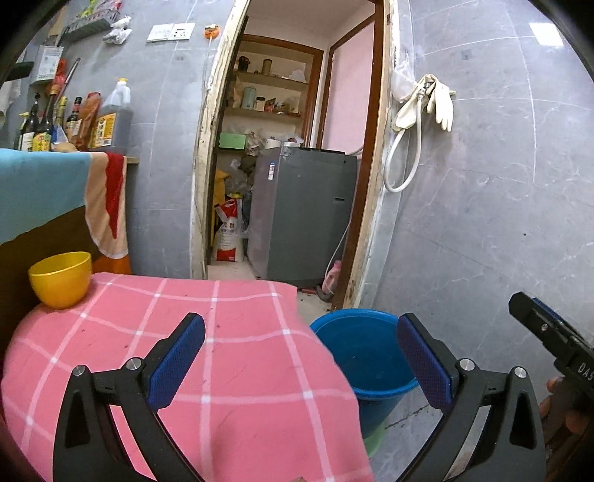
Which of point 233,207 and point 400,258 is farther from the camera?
point 233,207

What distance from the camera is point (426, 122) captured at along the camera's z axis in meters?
0.738

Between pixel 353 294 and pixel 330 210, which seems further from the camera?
pixel 330 210

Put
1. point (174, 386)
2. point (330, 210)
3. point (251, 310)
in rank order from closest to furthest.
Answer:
point (174, 386)
point (251, 310)
point (330, 210)

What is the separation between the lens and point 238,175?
161.5 centimetres

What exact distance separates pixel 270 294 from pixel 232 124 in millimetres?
1855

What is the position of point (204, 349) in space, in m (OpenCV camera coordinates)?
(-0.117, 0.125, 0.249)

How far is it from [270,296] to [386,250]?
78.9 centimetres

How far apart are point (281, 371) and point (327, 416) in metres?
0.074

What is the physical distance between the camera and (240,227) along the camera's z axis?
168.2 centimetres

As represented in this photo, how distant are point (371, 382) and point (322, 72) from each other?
2.307m

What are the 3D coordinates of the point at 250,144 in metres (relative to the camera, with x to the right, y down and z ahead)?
(-0.391, -0.873, 1.713)

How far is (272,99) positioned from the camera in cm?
173.7

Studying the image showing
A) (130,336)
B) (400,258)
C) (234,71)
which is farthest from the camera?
(234,71)

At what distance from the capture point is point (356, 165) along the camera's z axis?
4.122 ft

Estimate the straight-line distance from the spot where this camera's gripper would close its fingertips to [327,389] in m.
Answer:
0.146

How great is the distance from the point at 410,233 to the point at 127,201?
109.1 centimetres

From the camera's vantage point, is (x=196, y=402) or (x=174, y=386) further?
(x=196, y=402)

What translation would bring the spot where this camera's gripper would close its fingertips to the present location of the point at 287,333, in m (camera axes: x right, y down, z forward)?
(-0.013, 0.077, 0.158)

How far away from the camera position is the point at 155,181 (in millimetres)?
617

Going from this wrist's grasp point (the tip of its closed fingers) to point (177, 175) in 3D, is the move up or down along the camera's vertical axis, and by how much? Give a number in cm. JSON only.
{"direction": "up", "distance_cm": 27.8}

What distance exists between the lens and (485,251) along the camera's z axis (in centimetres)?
54.3

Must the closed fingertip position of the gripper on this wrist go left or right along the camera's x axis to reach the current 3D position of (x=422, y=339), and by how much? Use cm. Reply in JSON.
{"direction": "right", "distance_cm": 5.4}

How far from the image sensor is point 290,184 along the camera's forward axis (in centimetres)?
114.9

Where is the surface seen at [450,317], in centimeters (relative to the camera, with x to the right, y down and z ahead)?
(54.7, 24.4, 65.9)

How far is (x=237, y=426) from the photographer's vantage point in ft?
0.509

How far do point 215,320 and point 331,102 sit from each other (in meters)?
1.884
